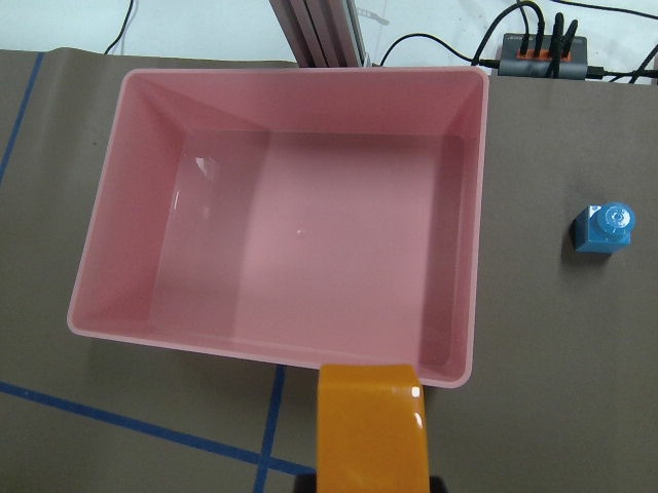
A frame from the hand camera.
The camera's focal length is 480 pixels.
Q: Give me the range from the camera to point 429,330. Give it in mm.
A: The depth is 427mm.
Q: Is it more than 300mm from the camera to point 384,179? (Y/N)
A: Y
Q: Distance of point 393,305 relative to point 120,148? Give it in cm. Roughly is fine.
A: It comes to 29cm.
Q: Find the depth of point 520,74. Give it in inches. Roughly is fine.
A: Looks like 22in.
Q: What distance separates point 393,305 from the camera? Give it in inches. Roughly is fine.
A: It's about 17in away.
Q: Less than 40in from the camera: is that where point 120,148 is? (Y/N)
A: Y
